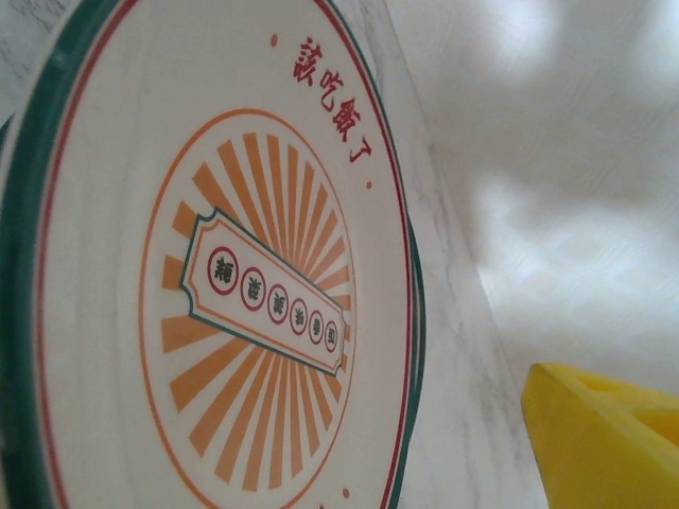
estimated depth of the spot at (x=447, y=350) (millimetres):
307
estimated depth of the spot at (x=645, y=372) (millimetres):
349
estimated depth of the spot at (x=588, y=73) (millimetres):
258
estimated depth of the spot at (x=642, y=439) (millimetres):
62
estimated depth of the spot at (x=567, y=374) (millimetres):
83
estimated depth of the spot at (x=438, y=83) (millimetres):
305
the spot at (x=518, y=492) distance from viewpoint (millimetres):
400
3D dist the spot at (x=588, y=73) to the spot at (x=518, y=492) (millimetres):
374
